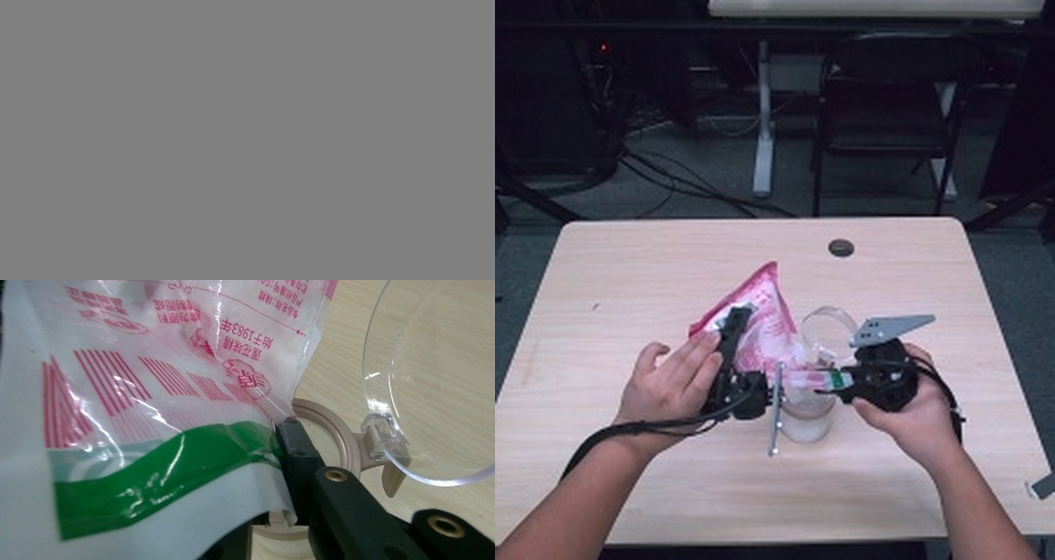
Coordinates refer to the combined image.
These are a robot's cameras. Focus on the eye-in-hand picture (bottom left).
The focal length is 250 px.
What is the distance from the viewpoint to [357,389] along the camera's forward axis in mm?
262

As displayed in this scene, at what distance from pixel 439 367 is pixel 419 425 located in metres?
0.077

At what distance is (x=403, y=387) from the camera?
0.252 m

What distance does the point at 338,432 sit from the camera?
13.7 centimetres

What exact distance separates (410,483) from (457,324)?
209mm

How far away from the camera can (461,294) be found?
312 millimetres

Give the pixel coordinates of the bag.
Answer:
(175, 397)

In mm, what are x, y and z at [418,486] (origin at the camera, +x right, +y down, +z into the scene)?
(135, 52, 198)

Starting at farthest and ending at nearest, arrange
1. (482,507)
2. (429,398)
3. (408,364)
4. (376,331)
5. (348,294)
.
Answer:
1. (348,294)
2. (408,364)
3. (429,398)
4. (482,507)
5. (376,331)

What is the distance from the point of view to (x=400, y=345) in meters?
0.115

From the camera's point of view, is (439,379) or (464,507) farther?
(439,379)

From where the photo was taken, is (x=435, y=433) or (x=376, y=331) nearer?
(x=376, y=331)

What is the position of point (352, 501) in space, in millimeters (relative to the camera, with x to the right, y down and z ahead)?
(25, 20, 60)

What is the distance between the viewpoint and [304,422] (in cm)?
15.0

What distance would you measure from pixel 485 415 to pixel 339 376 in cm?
13.0

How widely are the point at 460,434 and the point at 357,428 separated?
3.21 inches

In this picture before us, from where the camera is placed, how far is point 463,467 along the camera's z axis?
19.9cm

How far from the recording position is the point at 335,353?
0.298 meters
